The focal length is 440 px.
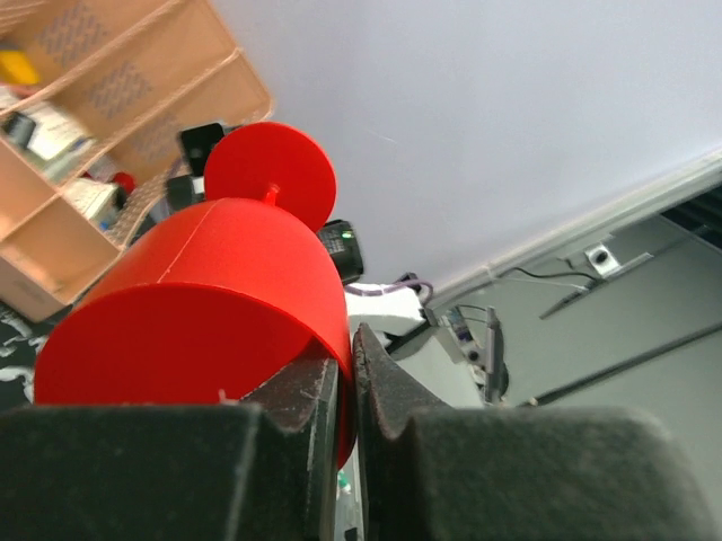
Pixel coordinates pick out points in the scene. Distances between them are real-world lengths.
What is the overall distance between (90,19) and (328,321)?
64.6cm

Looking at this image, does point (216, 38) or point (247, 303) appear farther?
point (216, 38)

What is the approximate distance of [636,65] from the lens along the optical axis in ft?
2.259

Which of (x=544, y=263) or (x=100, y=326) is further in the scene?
(x=544, y=263)

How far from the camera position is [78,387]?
0.109 meters

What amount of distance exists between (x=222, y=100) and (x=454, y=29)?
35.2 centimetres

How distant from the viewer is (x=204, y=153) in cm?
37.5

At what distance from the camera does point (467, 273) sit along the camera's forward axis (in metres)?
0.856

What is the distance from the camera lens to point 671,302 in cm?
306.0

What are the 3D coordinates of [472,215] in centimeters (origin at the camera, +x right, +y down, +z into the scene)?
(21.8, -10.6, 80.8)

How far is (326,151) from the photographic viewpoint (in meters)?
0.726

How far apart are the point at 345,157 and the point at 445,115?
0.566ft

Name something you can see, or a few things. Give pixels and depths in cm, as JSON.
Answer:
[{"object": "red bowl wall", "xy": [192, 304], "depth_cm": 10.1}]

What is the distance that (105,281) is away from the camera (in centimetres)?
10.7

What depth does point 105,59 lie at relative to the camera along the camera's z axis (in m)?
0.590

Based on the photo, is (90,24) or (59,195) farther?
(90,24)

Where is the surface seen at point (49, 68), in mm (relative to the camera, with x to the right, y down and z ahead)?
(-406, -275, 583)

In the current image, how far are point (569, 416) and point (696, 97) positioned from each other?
0.934 m
